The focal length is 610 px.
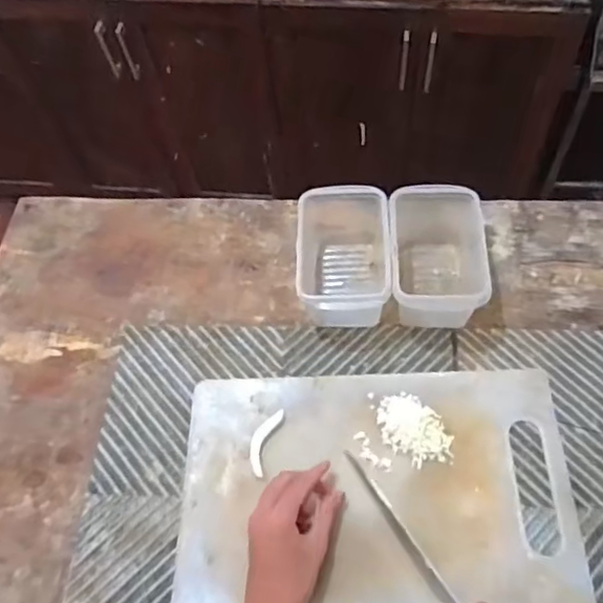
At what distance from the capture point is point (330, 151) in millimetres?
1605

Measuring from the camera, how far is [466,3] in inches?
45.90

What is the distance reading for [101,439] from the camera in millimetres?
697

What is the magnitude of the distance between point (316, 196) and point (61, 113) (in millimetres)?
1205

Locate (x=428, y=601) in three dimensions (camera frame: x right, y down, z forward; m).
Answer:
(0.122, 0.283, 0.585)

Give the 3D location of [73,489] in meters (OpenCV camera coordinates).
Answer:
(-0.243, 0.200, 0.678)

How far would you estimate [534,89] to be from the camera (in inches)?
52.13

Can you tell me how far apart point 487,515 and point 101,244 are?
1.909ft

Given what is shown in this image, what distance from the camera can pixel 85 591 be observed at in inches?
24.55

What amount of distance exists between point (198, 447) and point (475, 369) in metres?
0.322

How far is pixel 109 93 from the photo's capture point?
1.515 m

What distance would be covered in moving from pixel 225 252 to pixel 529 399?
1.370 feet

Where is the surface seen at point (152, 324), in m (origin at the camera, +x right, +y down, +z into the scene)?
(-0.182, 0.026, 0.763)

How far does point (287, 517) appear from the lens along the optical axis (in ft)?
1.882

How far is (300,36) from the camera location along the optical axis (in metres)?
1.354

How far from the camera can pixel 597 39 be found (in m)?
1.246

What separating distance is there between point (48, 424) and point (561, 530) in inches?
22.24

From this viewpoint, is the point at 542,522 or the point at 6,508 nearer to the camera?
the point at 542,522

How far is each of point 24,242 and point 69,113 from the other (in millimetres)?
922
